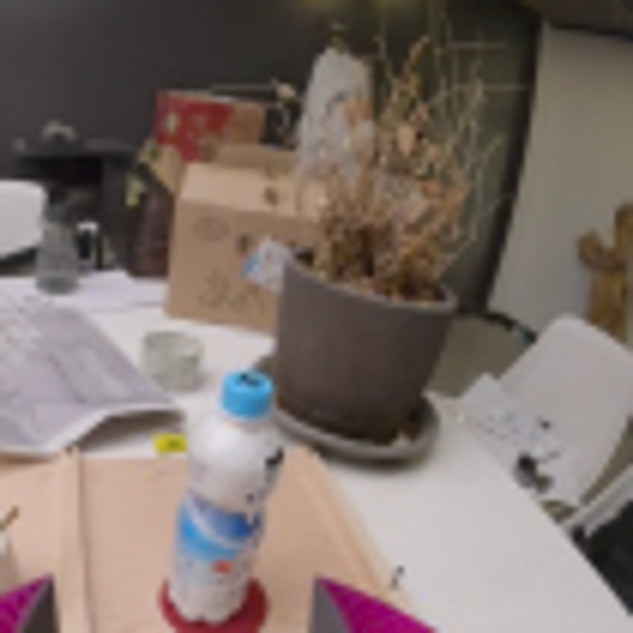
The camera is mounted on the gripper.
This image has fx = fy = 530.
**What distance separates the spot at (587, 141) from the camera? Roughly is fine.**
~11ft

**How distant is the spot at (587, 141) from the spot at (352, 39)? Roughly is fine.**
~6ft

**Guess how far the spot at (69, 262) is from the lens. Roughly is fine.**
~3ft

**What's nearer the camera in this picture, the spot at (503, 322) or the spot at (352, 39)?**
the spot at (352, 39)

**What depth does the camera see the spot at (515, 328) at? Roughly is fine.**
~13ft

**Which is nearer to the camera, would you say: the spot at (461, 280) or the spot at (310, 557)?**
the spot at (310, 557)

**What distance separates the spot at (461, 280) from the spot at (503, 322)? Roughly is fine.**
~2ft

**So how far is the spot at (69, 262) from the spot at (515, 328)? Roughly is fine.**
~12ft

